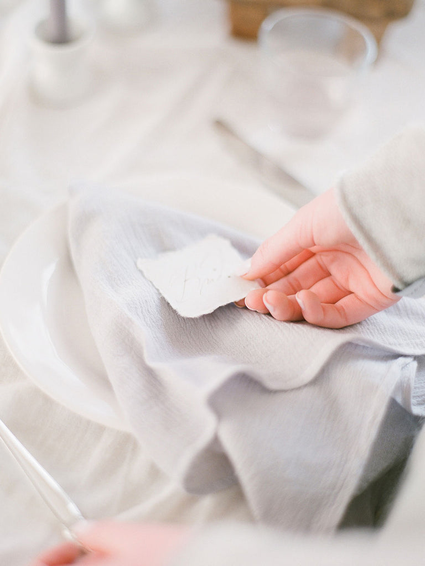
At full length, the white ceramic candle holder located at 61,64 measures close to 63 mm.
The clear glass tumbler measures 77 mm across.
